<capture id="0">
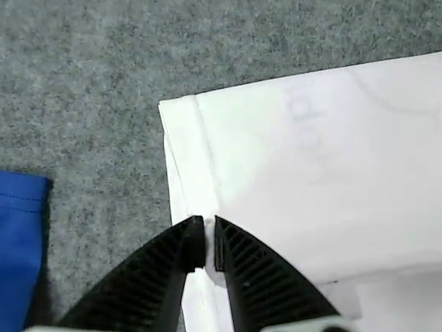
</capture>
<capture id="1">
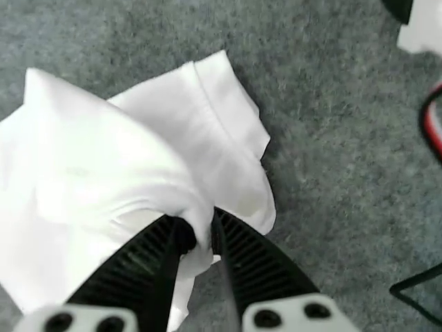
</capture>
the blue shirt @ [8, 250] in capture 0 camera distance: 18.3 centimeters
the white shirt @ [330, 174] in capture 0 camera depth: 17.5 centimeters
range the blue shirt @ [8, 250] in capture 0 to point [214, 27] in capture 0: 15.8 centimeters
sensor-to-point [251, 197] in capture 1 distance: 18.7 centimeters
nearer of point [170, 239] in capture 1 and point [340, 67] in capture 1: point [170, 239] in capture 1
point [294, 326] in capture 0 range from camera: 7.6 centimeters
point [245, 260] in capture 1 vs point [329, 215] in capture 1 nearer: point [245, 260] in capture 1
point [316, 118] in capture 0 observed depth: 17.8 centimeters
